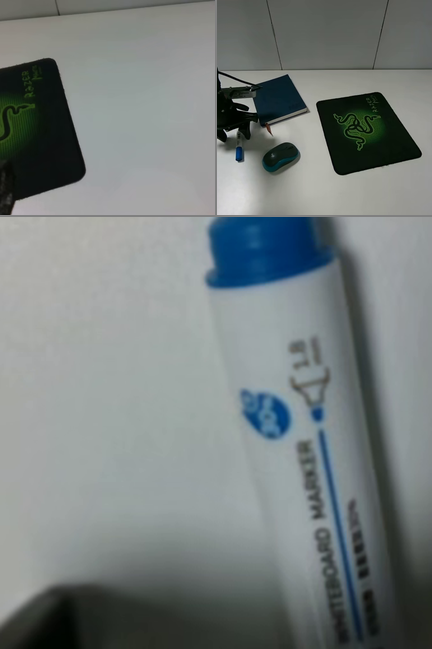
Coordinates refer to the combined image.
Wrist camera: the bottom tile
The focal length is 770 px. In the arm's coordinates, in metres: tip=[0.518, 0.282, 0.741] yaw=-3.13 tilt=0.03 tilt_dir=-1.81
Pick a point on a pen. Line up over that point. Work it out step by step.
Pen: pixel (323, 489)
Where the gripper would land: (293, 641)
Gap right in the picture ≈ 0.002 m
Gap up in the picture ≈ 0.035 m
Picture right, in the arm's axes = (cos(yaw), sin(yaw)) = (cos(-3.13), sin(-3.13)) = (-1.000, -0.012)
Picture up, in the arm's axes = (-sin(yaw), cos(yaw)) = (0.012, -1.000)
Move = gap right * picture right + gap up * picture up = 0.002 * (-1.000, -0.012) + 0.035 * (0.012, -1.000) = (-0.002, -0.035) m
Goal = tip + move = (0.518, 0.282) + (-0.002, -0.035) = (0.516, 0.247) m
Length of the move = sqrt((-0.002)^2 + (-0.035)^2) = 0.035 m
Lined up before the move (within 0.02 m)? 0.035 >= 0.02, so no
